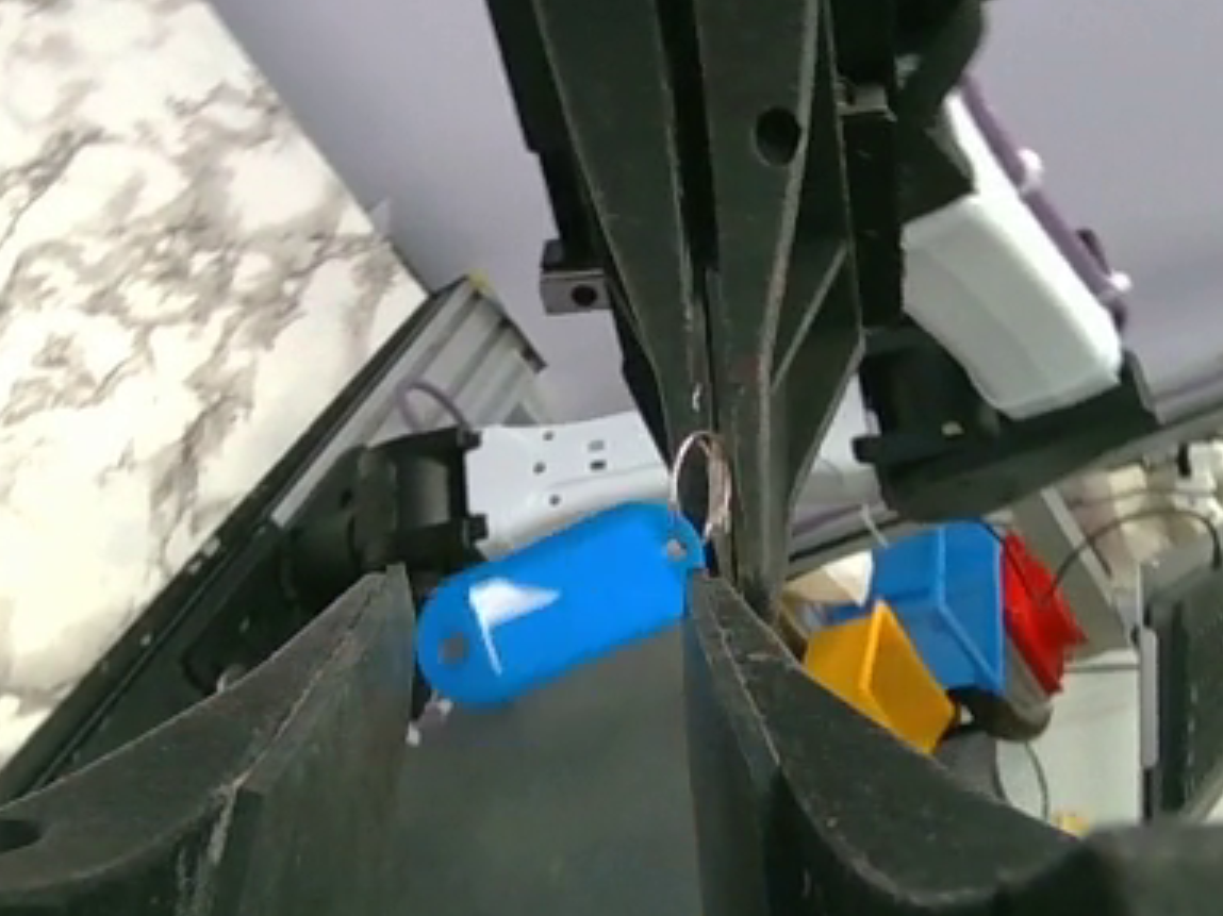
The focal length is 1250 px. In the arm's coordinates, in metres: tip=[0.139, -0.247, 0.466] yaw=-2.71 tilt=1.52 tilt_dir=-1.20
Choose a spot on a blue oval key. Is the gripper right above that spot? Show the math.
Blue oval key: pixel (595, 585)
Spot straight below the gripper: left of the picture
Error right in the picture ≈ 0.029 m
Error up in the picture ≈ 0.022 m
Picture right, in the arm's axes = (cos(yaw), sin(yaw)) = (cos(-2.71), sin(-2.71)) = (-0.908, -0.418)
Picture up, in the arm's axes = (-sin(yaw), cos(yaw)) = (0.418, -0.908)
Move = error right * picture right + error up * picture up = 0.029 * (-0.908, -0.418) + 0.022 * (0.418, -0.908) = (-0.017, -0.032) m
Target = tip + move = (0.139, -0.247) + (-0.017, -0.032) = (0.122, -0.279) m
Distance to move = sqrt((-0.017)^2 + (-0.032)^2) = 0.036 m
Lined up (within 0.02 m)? 0.036 >= 0.02, so no
